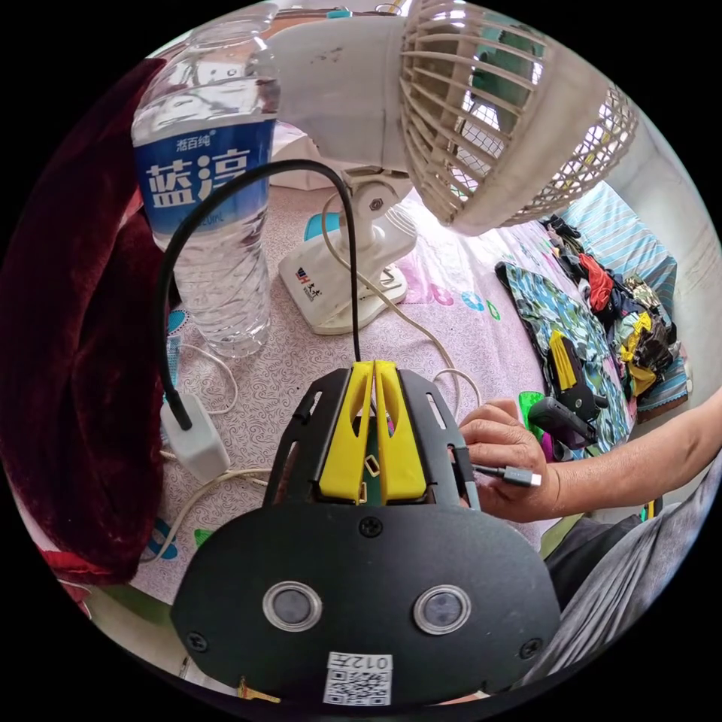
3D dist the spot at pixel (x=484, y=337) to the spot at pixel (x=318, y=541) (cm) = 30
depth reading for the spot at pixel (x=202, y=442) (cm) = 9
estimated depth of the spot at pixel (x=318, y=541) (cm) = 4
